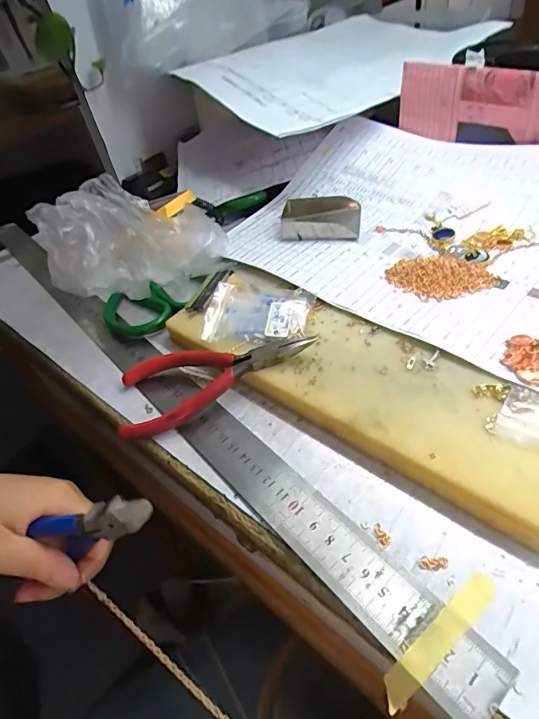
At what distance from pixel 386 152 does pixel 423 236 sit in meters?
0.118

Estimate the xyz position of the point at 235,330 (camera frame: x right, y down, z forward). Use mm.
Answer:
(-22, -19, 286)

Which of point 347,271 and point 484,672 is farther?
point 347,271

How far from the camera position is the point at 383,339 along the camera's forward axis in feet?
0.866

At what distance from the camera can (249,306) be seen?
295 millimetres

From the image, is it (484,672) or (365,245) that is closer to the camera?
(484,672)

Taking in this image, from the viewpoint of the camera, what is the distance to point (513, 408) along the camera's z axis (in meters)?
0.212

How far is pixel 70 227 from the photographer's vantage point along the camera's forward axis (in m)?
0.297

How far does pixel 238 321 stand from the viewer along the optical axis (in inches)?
11.40

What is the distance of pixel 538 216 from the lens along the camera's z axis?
31.4cm

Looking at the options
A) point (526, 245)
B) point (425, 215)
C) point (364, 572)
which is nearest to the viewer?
point (364, 572)

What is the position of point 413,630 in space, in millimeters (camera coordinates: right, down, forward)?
(56, 104, 168)

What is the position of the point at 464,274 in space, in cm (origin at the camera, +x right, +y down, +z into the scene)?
(12.8, -5.6, 28.7)

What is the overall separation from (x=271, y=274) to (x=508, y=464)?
198 millimetres

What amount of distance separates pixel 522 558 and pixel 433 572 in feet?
0.122

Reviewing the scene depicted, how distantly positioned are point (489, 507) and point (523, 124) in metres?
0.305

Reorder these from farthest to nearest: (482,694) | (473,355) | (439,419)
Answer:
(473,355) → (439,419) → (482,694)

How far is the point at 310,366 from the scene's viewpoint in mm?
258

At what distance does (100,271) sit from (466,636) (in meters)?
0.279

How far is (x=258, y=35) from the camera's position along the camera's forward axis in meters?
0.520

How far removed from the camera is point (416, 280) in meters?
0.291

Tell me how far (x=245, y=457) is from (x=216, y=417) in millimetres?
37

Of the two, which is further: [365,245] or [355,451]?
[365,245]
